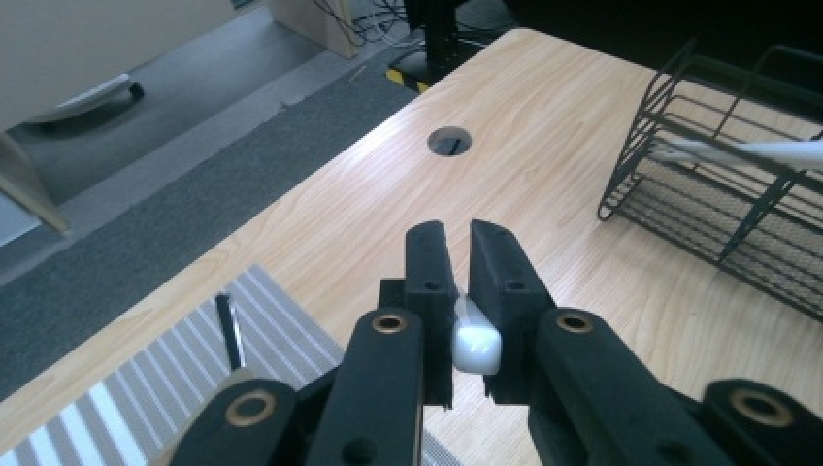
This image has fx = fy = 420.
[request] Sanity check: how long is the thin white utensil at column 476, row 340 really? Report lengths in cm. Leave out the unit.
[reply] 1.3
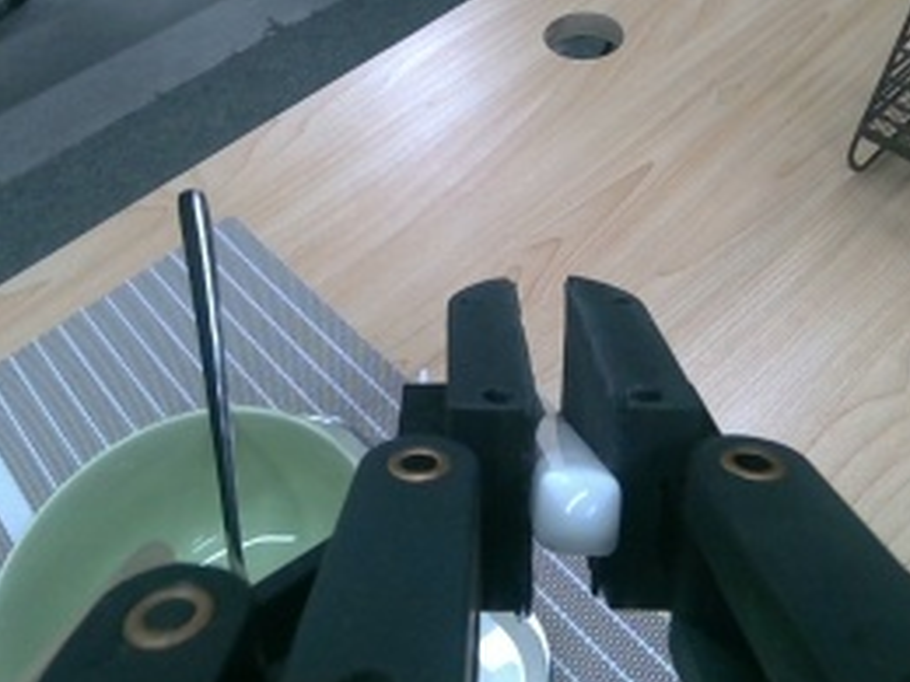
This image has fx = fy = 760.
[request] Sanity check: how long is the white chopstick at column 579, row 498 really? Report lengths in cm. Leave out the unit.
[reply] 1.3
